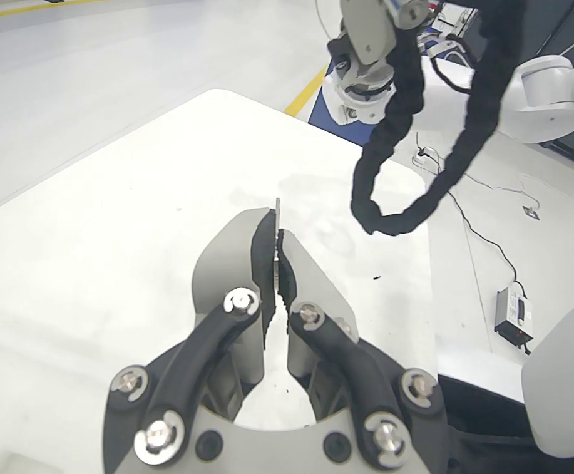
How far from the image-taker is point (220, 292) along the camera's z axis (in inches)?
3.93

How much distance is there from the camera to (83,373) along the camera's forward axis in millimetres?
234

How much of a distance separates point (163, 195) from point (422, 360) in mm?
436

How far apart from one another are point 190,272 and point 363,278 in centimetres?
25.3

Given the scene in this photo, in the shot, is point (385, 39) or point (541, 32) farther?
point (541, 32)

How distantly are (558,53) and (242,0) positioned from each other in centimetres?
409.8

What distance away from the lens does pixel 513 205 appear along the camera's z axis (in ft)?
7.86

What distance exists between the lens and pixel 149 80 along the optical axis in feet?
6.40

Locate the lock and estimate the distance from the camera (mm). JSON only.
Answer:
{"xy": [411, 1], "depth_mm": 164}

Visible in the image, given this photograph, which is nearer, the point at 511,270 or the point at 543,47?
the point at 511,270

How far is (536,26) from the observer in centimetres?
291.5

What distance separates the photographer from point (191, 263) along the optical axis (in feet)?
1.27

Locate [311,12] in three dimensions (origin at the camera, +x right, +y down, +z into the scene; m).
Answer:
(0.392, -3.558, 4.617)

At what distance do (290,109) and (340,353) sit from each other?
2426 mm

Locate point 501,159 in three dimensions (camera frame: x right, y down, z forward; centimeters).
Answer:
(222.3, -80.2, 308.6)

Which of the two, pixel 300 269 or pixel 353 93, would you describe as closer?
pixel 300 269

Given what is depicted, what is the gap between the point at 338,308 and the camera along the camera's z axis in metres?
0.09

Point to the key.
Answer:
(277, 210)

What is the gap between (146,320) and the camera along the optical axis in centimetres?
32.0
